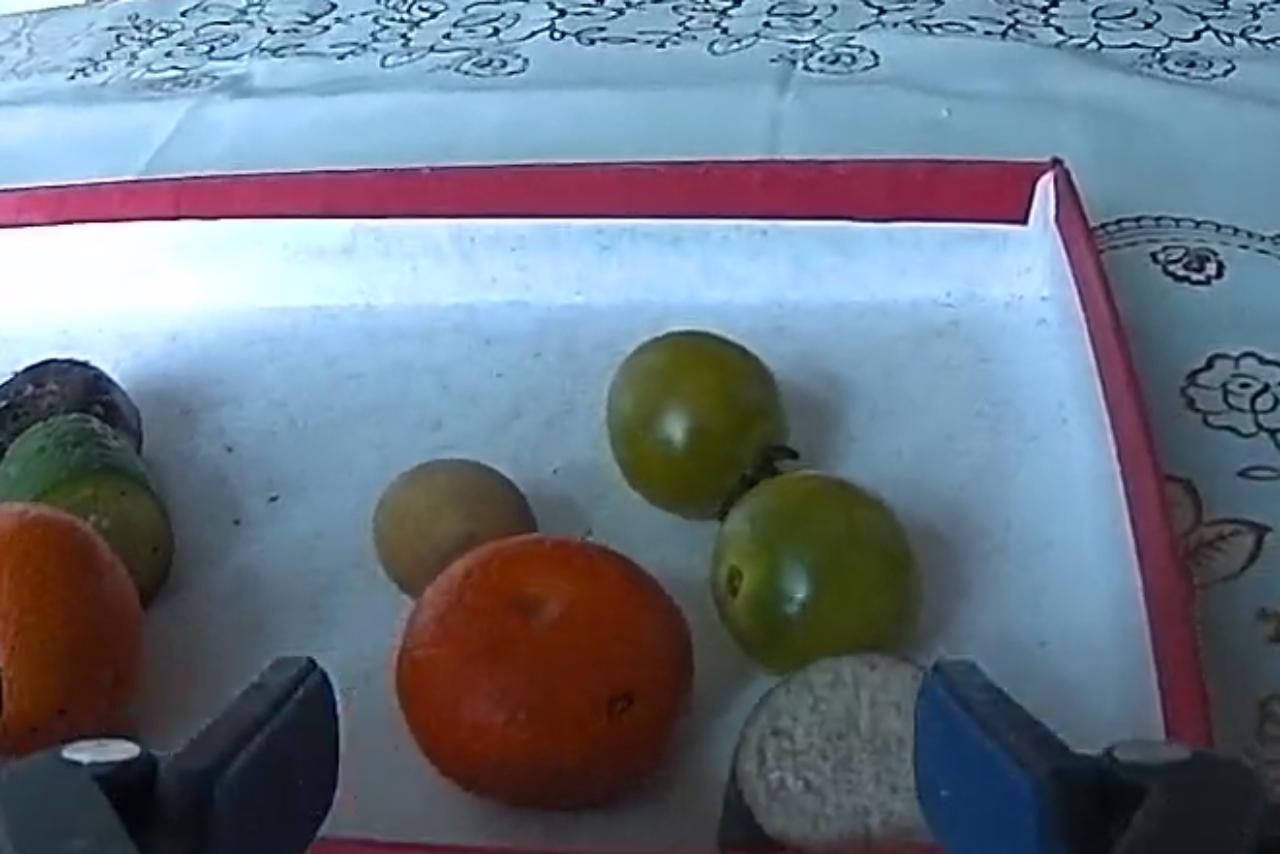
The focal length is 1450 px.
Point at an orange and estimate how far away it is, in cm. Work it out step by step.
Position in the image: (543, 659)
Endpoints: (410, 618), (674, 724)
Size in pixels = √((674 - 410)² + (724 - 618)²) = 284 px
Real size ≈ 4.3 cm
Distance = focal length · real size / size in pixels = 1450 · 4.3 / 284 = 22.0 cm
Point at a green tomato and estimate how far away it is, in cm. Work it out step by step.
Position in the image: (812, 562)
Endpoints: (712, 587), (911, 548)
Size in pixels = √((911 - 712)² + (587 - 548)²) = 203 px
Real size ≈ 3.2 cm
Distance = focal length · real size / size in pixels = 1450 · 3.2 / 203 = 22.9 cm
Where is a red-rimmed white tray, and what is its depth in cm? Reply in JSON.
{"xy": [304, 335], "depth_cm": 34.4}
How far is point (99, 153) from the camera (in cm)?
46.8
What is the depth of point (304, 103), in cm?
47.5
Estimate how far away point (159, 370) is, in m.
0.341
